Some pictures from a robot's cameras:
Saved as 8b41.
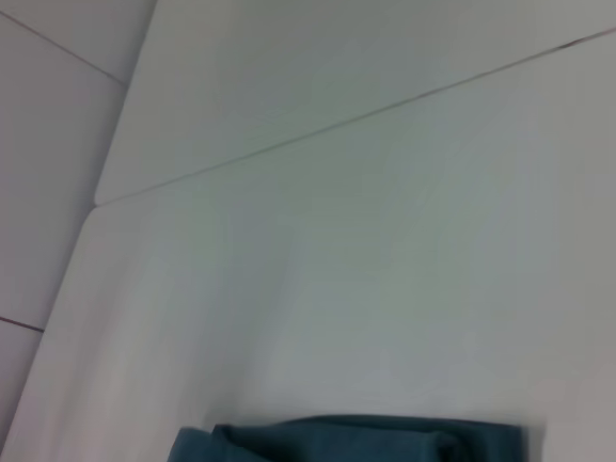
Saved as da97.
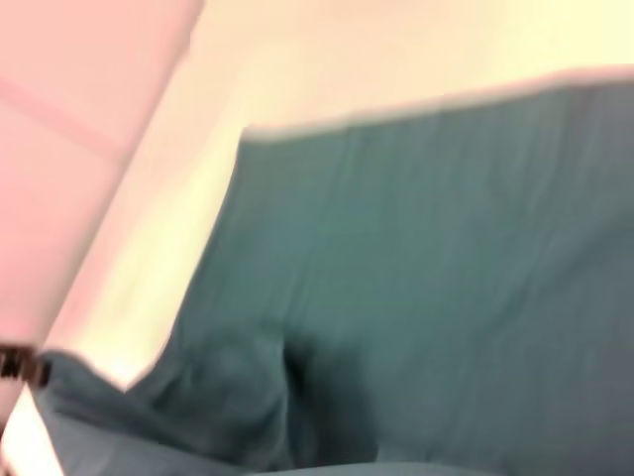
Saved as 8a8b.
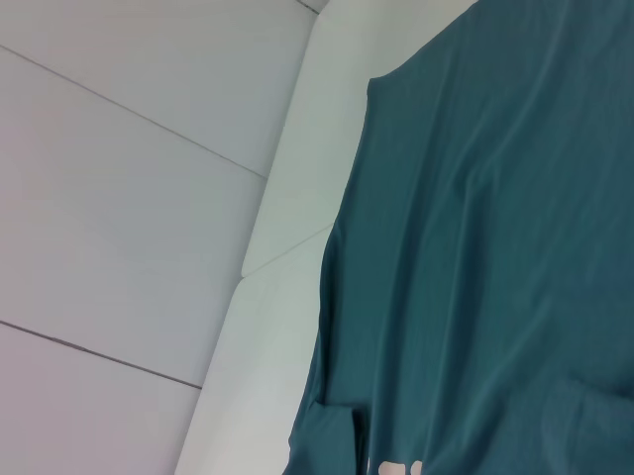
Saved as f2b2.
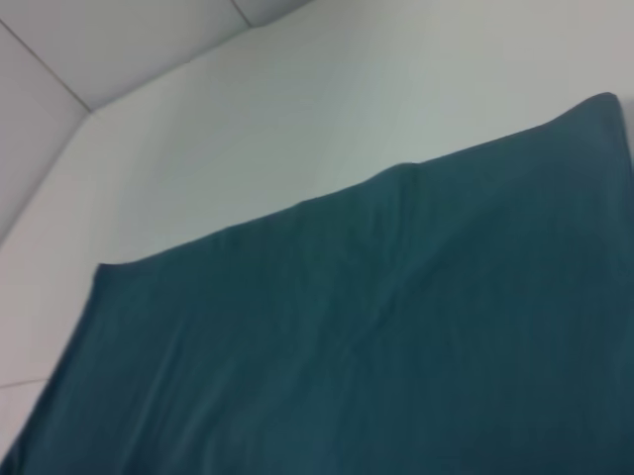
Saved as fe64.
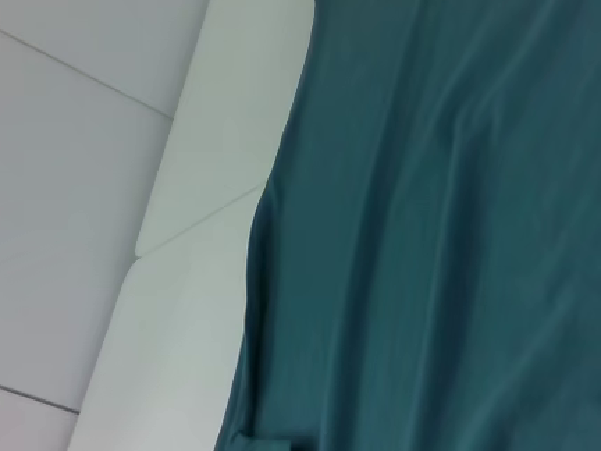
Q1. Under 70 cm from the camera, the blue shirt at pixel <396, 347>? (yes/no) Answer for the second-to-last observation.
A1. Yes.

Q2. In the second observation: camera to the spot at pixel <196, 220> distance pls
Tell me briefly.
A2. The depth of the spot at pixel <196, 220> is 70 cm.

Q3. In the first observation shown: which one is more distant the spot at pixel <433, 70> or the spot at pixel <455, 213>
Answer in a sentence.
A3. Ranking the spot at pixel <433, 70> and the spot at pixel <455, 213> by depth, the farther comes out as the spot at pixel <433, 70>.

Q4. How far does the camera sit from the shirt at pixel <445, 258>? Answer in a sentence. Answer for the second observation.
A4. The photo places the shirt at pixel <445, 258> at a depth of 41 cm.

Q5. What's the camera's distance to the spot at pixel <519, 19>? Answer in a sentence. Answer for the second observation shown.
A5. The scene depth at the spot at pixel <519, 19> is 46 cm.

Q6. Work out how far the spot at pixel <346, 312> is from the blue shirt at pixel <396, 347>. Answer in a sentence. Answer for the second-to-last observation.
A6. The distance separating the spot at pixel <346, 312> and the blue shirt at pixel <396, 347> is roughly 5 cm.

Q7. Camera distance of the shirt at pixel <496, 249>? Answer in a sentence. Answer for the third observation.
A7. From where the picture was taken, the shirt at pixel <496, 249> is about 43 cm away.

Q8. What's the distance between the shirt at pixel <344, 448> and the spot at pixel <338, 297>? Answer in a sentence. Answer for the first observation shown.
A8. The actual distance between the shirt at pixel <344, 448> and the spot at pixel <338, 297> is close to 11 cm.

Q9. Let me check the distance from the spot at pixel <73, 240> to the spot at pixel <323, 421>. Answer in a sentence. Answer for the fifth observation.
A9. From the spot at pixel <73, 240> to the spot at pixel <323, 421> it is 58 cm.

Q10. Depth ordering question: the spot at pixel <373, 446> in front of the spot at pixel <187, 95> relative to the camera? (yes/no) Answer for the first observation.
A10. Yes.

